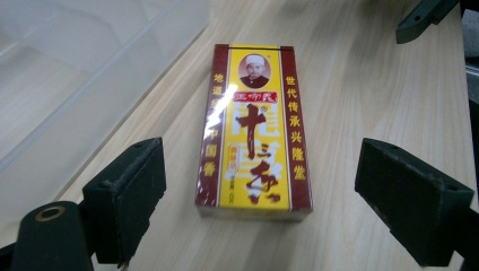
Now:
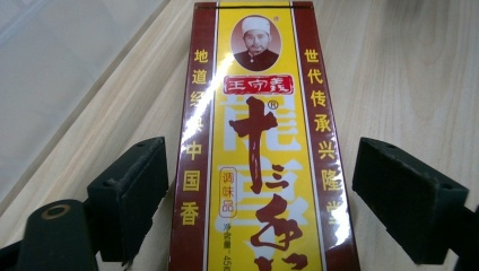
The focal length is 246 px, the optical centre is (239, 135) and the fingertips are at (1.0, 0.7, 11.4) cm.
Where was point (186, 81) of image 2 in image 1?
[208, 93]
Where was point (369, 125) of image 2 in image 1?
[332, 129]
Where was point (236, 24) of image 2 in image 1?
[242, 59]
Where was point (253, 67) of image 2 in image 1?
[252, 86]
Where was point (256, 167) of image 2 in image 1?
[251, 144]
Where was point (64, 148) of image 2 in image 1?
[121, 135]
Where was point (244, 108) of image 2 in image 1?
[245, 110]
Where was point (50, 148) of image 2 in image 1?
[111, 135]
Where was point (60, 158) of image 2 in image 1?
[117, 142]
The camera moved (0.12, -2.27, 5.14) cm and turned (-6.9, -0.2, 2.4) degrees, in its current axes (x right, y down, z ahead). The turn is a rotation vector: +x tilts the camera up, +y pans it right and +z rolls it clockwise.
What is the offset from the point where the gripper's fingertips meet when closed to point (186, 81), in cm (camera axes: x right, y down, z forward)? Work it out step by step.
In image 1: (208, 93)
Lens distortion: small, but the parallax is too slight for a reliable depth
Estimated depth ≈ 10.1 cm
Right of the camera = (x - centre x) · depth / focal length = (186 - 239) · 10.1 / 246 = -2.2 cm
Down from the camera = (y - centre y) · depth / focal length = (81 - 135) · 10.1 / 246 = -2.2 cm
Offset = (right, down, depth) - fingertips = (-2.2, -2.2, 10.1) - (1.0, 0.7, 11.4) = (-3.2, -2.9, -1.3) cm
Between the fingers? no
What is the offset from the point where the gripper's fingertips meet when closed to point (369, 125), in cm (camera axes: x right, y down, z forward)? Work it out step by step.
In image 1: (332, 129)
Lens distortion: small
Corrected for the turn = (332, 129) rotated by (6.9, 0.2, -2.4) degrees = (333, 95)
Disparity in x = 333 - 369 = -36 px
Pixels from centre = 333 - 239 = 94 px
Depth = (focal length · move right - pixels from centre · move ahead) / disparity = (246 · 0.12 - 94 · 5.14) / (-36) = (29.52 - 483.16) / (-36) = -453.64 / (-36) = 12.6 cm
Right of the camera = (x - centre x) · depth / focal length = (369 - 239) · 12.6 / 246 = 6.7 cm
Down from the camera = (y - centre y) · depth / focal length = (125 - 135) · 12.6 / 246 = -0.5 cm
Offset = (right, down, depth) - fingertips = (6.7, -0.5, 12.6) - (1.0, 0.7, 11.4) = (5.7, -1.2, 1.2) cm
Between the fingers? no
